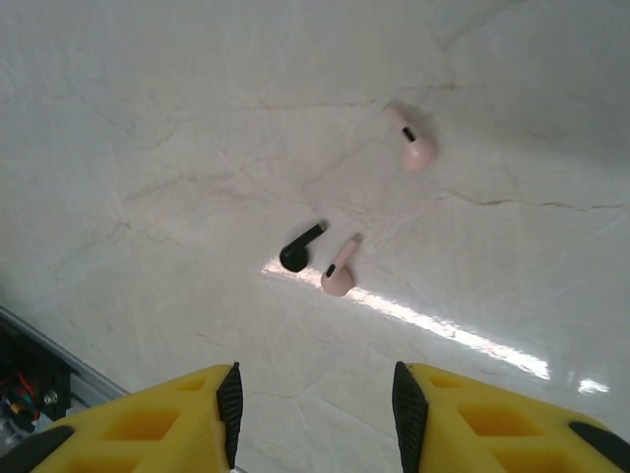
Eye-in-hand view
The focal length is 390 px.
1. Would a coin placed midway between the black earbud seen at 293,255 and the pale pink earbud seen at 420,150 be on the left of the pale pink earbud seen at 420,150 in the photo?
yes
2. If the aim is to nudge the pale pink earbud seen at 420,150 so it ends up nearer the black earbud seen at 293,255, should the gripper contact the pale pink earbud seen at 420,150 on its right or left side from the camera's perspective?
right
3. Which of the black earbud seen at 293,255 or the pale pink earbud seen at 420,150 survives longer if the picture is cropped upward from its bottom?
the pale pink earbud
4. Cropping slivers off the image's lower edge, which object is lost sooner, the black earbud seen at 293,255 or the pale pink earbud seen at 420,150?
the black earbud
